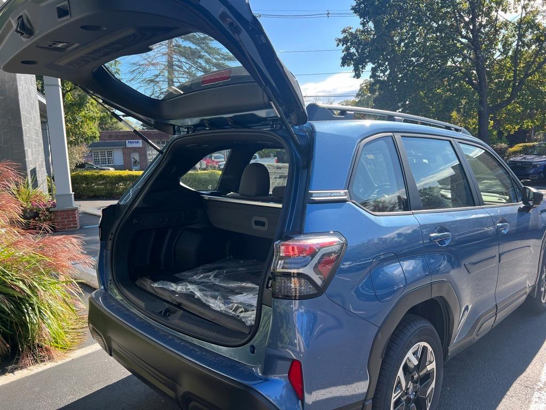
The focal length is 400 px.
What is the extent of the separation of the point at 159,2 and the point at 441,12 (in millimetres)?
19184

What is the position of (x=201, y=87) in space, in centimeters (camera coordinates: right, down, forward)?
(-45, -74, 254)

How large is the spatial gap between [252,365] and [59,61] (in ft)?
6.38

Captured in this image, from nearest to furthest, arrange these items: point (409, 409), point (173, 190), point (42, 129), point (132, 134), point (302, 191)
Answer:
point (302, 191), point (409, 409), point (173, 190), point (42, 129), point (132, 134)

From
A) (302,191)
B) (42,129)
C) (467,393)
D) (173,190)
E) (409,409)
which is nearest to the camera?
(302,191)

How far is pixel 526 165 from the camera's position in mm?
17219

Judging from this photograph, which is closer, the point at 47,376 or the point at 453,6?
the point at 47,376

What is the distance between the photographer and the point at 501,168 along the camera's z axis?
141 inches

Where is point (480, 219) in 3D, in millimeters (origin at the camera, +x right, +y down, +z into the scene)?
(1447, 102, 2814)

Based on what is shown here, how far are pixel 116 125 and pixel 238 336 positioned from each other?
44668 mm

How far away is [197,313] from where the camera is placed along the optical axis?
2.41 metres

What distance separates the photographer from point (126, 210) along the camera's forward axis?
299cm

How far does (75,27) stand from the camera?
5.97 feet

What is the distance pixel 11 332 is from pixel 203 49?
2693 millimetres

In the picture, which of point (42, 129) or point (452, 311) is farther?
point (42, 129)

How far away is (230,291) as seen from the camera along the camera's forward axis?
2.92m

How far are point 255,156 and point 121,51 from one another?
197 centimetres

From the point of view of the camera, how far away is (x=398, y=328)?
2.15 m

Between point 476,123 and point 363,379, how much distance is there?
2690 cm

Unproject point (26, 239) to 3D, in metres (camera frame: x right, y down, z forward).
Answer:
(-2.26, 0.32, 3.71)

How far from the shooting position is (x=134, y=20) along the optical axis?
183cm

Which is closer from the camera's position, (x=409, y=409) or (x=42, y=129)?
(x=409, y=409)

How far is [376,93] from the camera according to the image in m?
21.2
